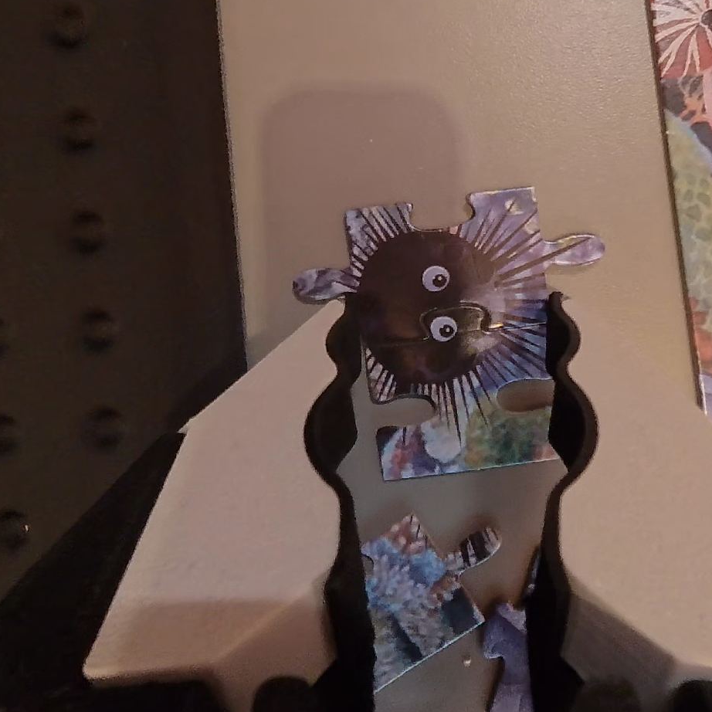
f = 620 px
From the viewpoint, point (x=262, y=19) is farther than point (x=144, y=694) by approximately 0.10 m.
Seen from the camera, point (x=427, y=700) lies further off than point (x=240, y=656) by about 0.09 m.
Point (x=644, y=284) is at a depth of 0.15 m.
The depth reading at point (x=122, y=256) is 0.15 m.
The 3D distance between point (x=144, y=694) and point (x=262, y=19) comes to 0.15 m.
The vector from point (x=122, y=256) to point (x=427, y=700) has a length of 0.13 m.
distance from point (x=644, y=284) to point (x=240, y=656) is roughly 0.13 m
